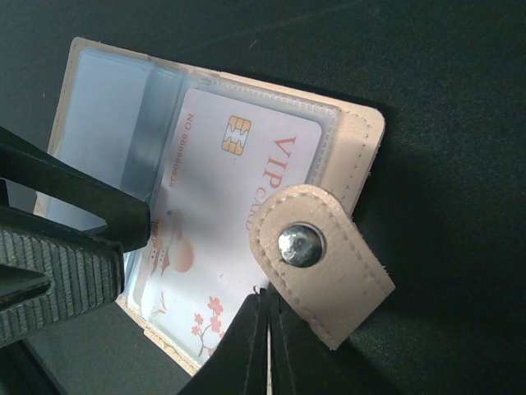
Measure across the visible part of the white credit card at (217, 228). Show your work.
Actual size ~ 8.9 cm
Opposite edges: (181, 348), (256, 105)
Apparent size = sqrt((256 - 181)**2 + (348 - 105)**2) = 254 px
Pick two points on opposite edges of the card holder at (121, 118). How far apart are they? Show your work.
Actual size ~ 10.4 cm
Opposite edges: (165, 350), (230, 74)
Apparent size = sqrt((230 - 165)**2 + (350 - 74)**2) = 284 px
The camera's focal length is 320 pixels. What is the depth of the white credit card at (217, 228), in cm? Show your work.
Depth = focal length * actual size / apparent size = 320 * 8.9 / 254 = 11.2 cm
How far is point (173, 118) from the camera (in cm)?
12.1
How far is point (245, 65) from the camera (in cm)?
11.0
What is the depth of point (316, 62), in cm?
9.7
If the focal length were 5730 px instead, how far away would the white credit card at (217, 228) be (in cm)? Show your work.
Depth = focal length * actual size / apparent size = 5730 * 8.9 / 254 = 200.8 cm
